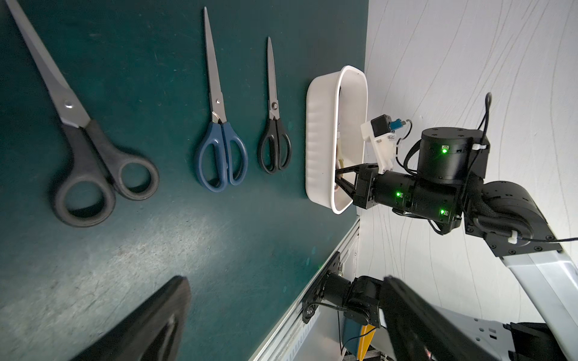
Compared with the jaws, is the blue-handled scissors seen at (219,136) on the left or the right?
left
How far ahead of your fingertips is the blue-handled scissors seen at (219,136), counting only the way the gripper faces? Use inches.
5.7
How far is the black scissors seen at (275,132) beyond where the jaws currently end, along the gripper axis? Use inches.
8.7
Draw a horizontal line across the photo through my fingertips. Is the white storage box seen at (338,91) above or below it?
above
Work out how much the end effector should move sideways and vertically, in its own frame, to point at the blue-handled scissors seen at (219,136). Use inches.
left by 2.7 and up by 1.0
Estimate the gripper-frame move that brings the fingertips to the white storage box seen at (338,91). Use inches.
right by 3.1, up by 2.2 and forward by 10.5
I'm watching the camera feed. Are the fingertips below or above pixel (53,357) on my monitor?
above
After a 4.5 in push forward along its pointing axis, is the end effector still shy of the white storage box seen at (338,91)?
yes
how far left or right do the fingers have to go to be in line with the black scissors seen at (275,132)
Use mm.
left by 14
